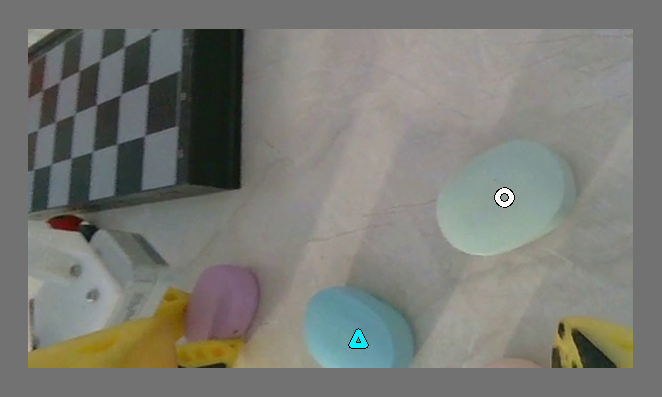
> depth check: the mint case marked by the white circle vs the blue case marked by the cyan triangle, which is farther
The blue case
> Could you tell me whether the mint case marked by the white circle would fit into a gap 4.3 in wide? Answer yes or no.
Yes
